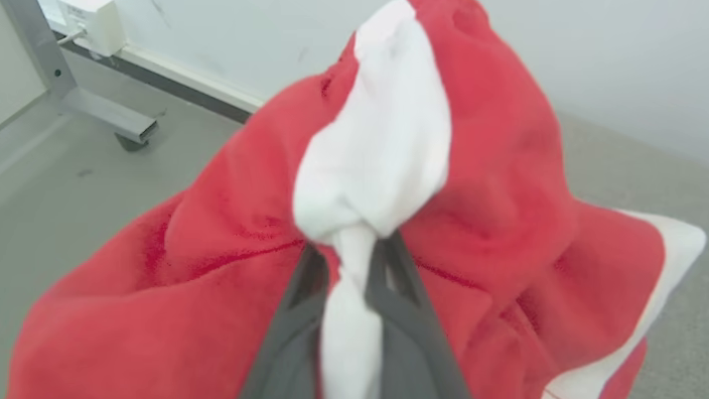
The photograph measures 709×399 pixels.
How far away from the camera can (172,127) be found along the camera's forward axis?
869 mm

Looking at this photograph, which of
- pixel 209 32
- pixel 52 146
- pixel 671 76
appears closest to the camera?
pixel 671 76

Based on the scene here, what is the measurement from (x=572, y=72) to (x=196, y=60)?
0.540 m

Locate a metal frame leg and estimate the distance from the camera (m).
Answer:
[33, 37], 0.742 m

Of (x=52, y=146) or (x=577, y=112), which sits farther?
(x=52, y=146)

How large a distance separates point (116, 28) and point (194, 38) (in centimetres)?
16.7

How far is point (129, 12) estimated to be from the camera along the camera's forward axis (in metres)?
0.765

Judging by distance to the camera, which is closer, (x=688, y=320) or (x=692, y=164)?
(x=688, y=320)

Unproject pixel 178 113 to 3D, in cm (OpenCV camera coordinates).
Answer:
(-32.2, -15.7, 89.7)

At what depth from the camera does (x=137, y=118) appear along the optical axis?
813mm

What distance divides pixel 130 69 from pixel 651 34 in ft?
2.569

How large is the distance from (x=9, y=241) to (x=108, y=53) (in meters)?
0.352

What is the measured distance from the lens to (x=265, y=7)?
644 millimetres

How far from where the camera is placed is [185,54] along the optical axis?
0.768 meters

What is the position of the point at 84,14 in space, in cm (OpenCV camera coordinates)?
(-44.5, -30.5, 80.0)

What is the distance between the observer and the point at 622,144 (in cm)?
54.2

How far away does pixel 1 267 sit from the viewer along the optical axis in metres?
0.681

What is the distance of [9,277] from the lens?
0.660m

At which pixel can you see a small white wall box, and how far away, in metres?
(90, 18), 0.799 metres
